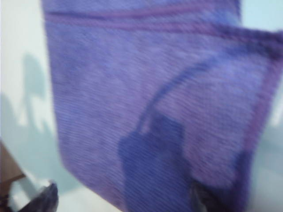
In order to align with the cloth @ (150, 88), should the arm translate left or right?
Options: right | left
right

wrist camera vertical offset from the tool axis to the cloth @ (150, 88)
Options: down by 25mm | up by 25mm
up by 25mm

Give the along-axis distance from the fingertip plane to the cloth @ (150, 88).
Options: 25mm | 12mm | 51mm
51mm

